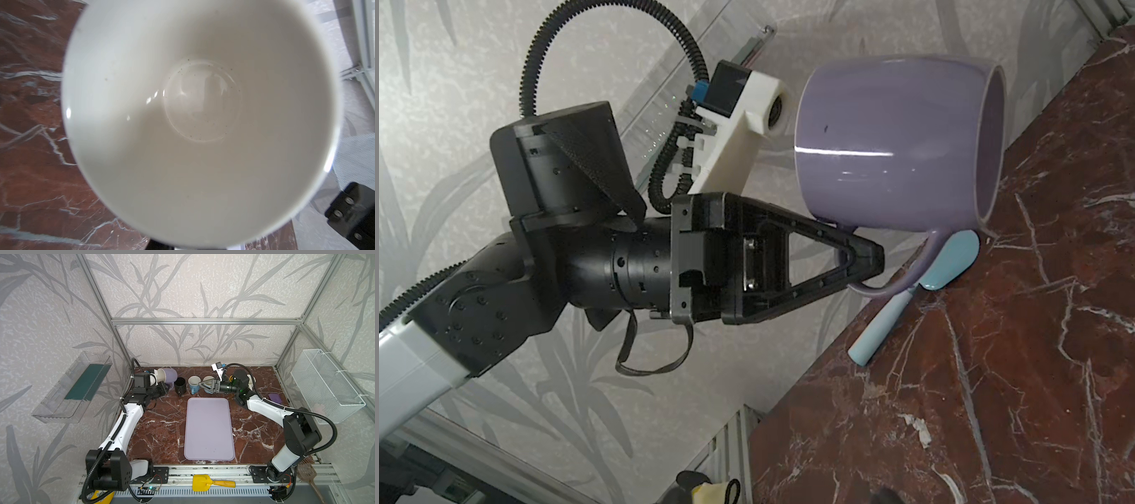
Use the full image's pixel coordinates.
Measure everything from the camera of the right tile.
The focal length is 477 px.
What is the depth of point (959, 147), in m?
0.217
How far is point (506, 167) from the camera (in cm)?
28.1
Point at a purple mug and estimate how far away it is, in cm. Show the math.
Position in the image: (890, 153)
Endpoints: (796, 176), (1000, 176)
Span in pixels = 1000 − 796 = 204 px
Actual span ≈ 10.6 cm
Distance = focal length × actual span ÷ span in pixels = 477 × 10.6 ÷ 204 = 24.8 cm
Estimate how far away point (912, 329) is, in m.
0.556
